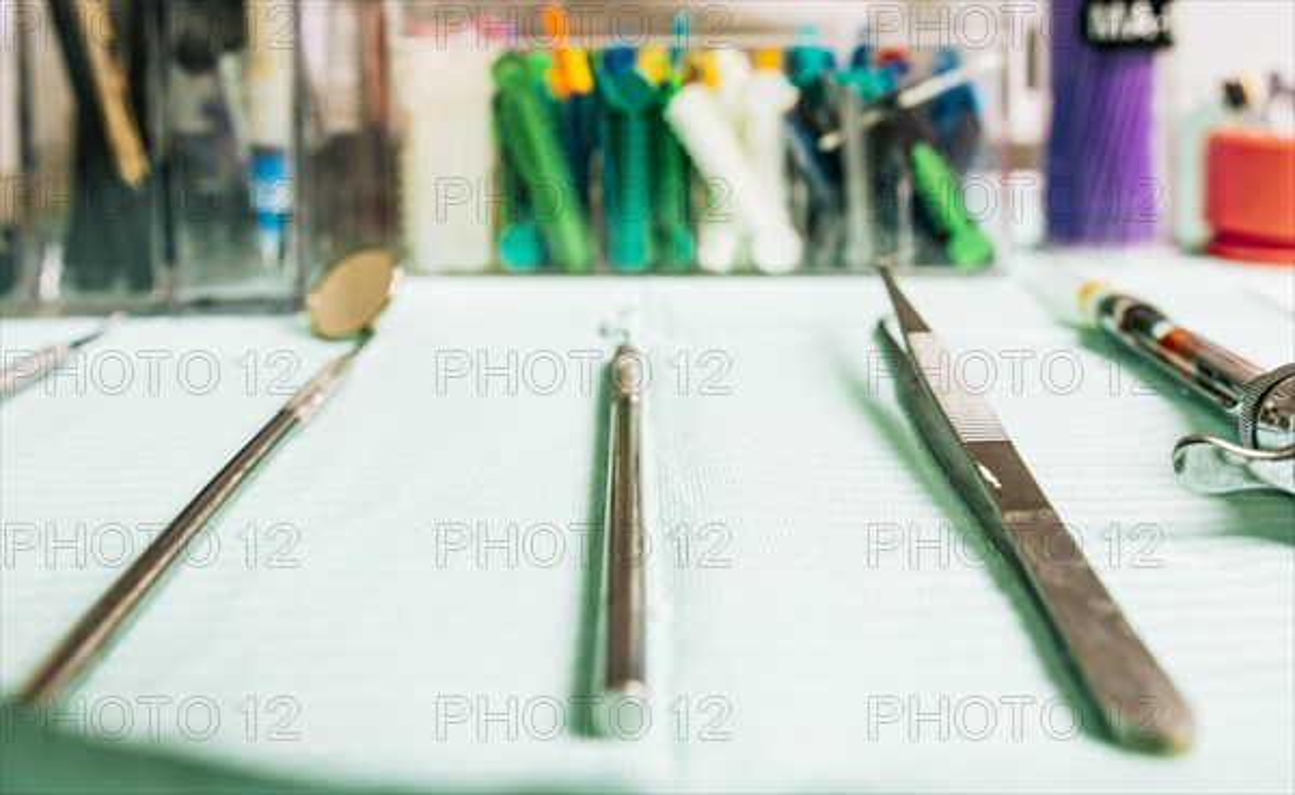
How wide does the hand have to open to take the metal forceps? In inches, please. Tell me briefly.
The width across the metal forceps works out to 0.4 inches.
